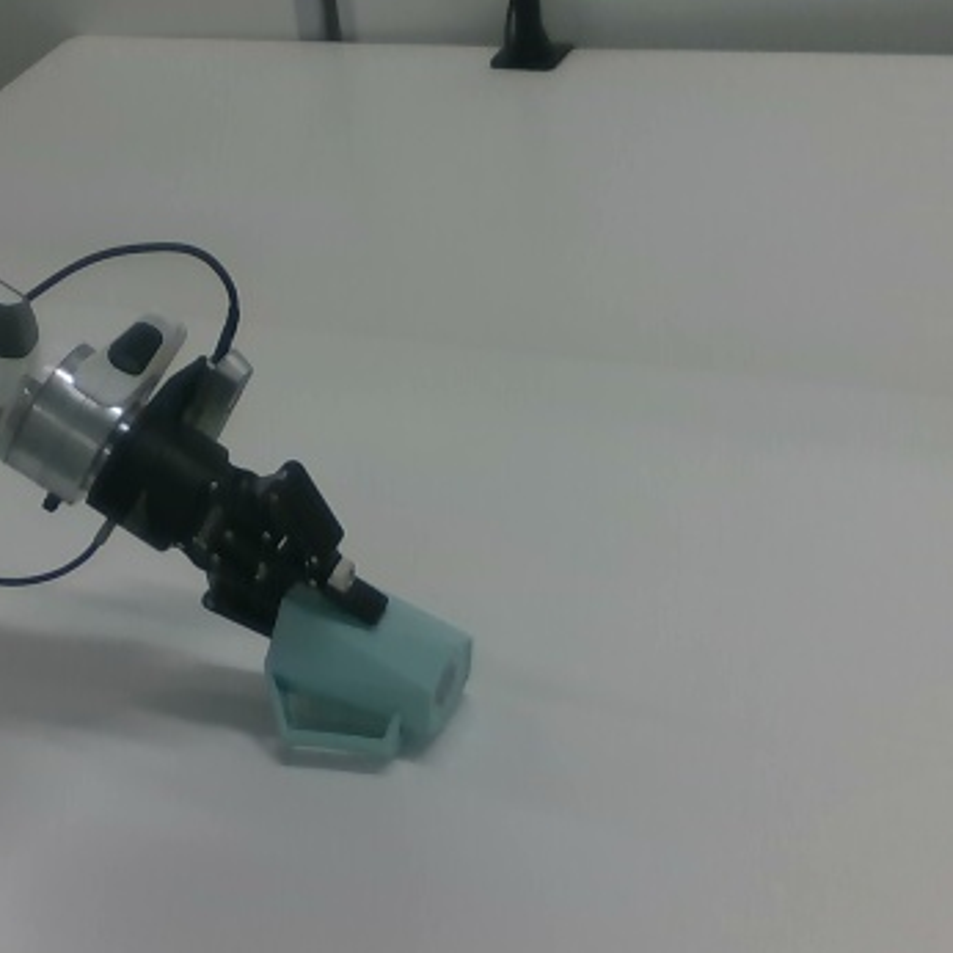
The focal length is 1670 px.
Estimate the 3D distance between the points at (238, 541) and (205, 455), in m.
0.053
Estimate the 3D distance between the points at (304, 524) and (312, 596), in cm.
6.0
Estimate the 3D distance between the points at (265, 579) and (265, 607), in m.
0.028
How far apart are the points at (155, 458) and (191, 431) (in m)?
0.033
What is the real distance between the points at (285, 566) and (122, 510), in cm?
10.0
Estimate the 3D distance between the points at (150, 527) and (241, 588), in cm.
8.3
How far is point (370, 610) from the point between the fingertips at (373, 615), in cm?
1.3
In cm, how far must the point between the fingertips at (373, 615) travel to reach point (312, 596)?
3.8
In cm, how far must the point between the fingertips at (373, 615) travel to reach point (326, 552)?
5.6
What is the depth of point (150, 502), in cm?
96.1
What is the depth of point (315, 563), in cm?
96.4
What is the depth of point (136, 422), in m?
0.978
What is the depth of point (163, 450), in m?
0.963
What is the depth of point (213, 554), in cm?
98.6
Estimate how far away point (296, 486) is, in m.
0.952
